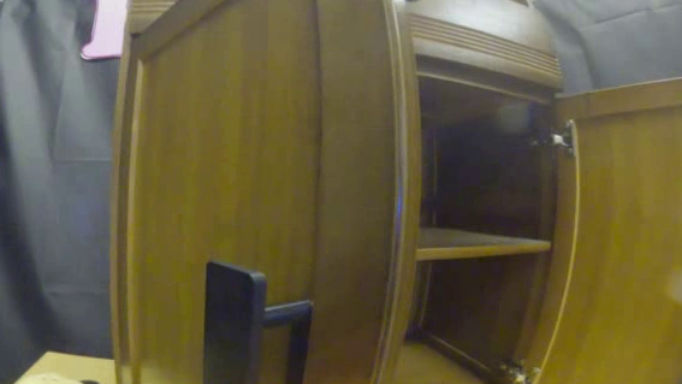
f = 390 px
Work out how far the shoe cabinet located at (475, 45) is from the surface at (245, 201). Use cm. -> 40.5
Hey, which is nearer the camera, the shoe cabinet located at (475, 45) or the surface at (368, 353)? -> surface at (368, 353)
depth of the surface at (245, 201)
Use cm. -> 20.4
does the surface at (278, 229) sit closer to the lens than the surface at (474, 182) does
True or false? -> True
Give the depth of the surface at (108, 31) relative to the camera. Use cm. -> 94.2
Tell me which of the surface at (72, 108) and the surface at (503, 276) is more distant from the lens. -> surface at (72, 108)
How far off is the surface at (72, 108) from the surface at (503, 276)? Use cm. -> 113.0
